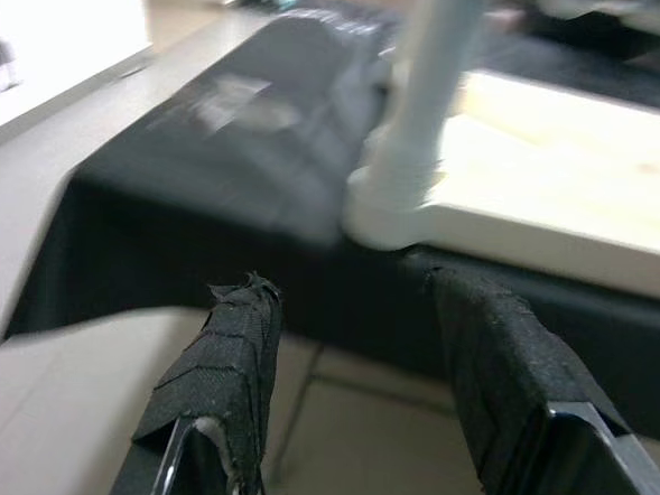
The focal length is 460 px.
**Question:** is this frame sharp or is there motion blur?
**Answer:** Motion blur, background mostly smeared

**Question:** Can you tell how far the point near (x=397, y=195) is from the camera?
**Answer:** approximately 264 millimeters

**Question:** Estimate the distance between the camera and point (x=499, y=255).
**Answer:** approximately 284 millimeters

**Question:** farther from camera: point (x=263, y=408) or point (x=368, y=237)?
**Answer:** point (x=368, y=237)

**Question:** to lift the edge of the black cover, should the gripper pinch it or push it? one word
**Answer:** Pinch

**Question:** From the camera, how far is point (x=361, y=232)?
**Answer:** approximately 278 millimeters

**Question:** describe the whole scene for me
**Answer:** Two gripper fingers wrapped in frayed black material point toward a surface draped in a shiny black cover. A white upright tube stands on it, next to a pale, shallow tray-like object on the right. Light-coloured floor tiles are visible below and to the left.

